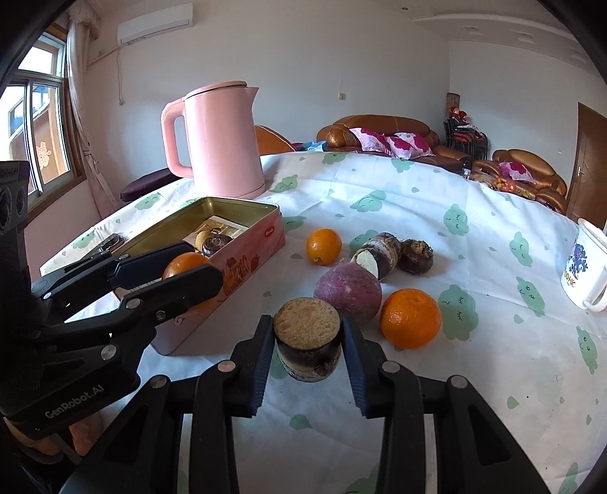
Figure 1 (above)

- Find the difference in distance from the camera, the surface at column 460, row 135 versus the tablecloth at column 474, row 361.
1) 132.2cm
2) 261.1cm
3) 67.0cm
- 2) 261.1cm
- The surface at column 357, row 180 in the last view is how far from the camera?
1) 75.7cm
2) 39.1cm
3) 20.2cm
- 2) 39.1cm
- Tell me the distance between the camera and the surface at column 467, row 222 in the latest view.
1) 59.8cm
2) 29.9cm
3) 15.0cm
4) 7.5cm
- 2) 29.9cm
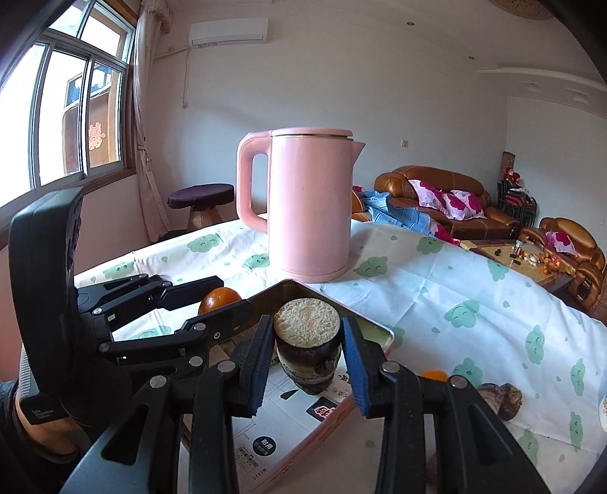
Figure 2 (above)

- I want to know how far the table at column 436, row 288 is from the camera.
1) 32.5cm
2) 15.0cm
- 1) 32.5cm
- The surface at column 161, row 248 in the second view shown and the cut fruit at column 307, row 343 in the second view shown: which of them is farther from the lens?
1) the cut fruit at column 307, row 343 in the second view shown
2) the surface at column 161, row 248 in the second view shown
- 2) the surface at column 161, row 248 in the second view shown
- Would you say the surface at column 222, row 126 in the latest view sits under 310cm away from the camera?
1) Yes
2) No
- 1) Yes
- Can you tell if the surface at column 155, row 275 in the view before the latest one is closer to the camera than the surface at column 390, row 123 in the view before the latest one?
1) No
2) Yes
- 2) Yes
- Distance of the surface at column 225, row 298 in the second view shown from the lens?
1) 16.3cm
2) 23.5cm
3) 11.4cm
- 1) 16.3cm
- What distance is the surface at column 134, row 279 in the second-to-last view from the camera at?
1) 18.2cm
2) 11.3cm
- 2) 11.3cm
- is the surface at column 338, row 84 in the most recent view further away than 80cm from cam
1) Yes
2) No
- 1) Yes
